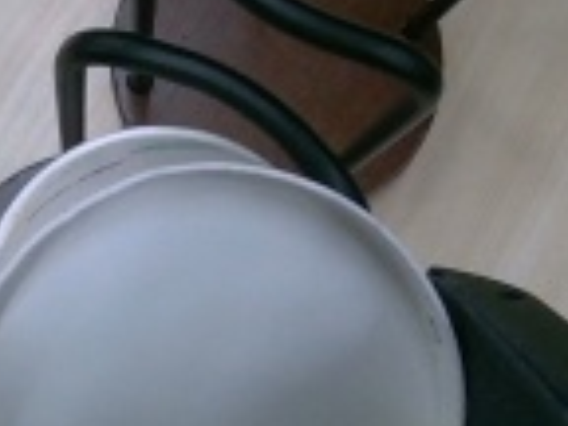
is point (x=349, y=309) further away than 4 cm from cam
yes

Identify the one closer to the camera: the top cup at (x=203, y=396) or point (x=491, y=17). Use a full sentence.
Between point (x=491, y=17) and the top cup at (x=203, y=396), the nearer to the camera turns out to be the top cup at (x=203, y=396).

